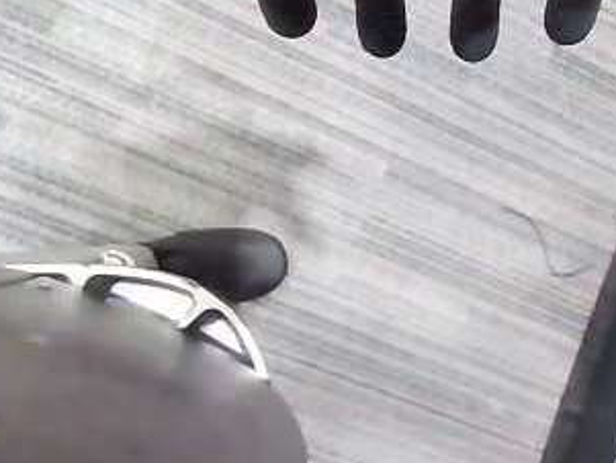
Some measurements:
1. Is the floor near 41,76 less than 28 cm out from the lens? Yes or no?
no
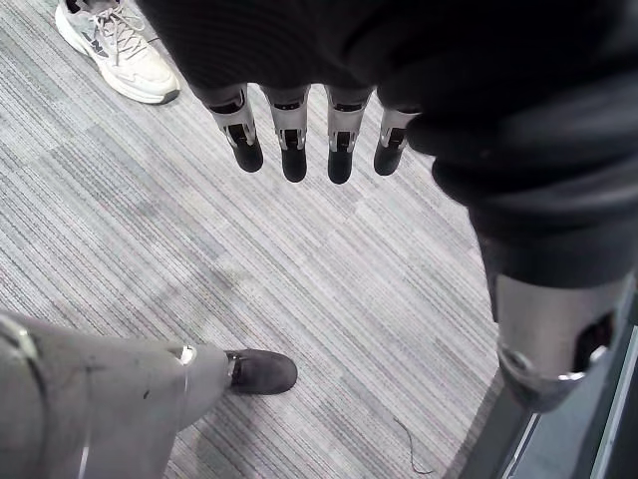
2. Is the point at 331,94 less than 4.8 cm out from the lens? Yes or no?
no
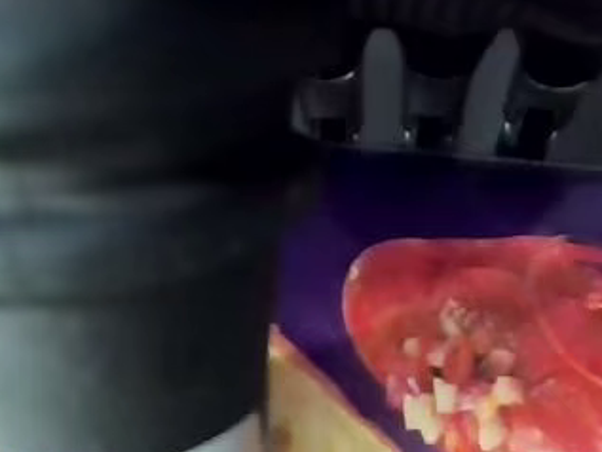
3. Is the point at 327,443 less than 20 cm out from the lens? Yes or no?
yes
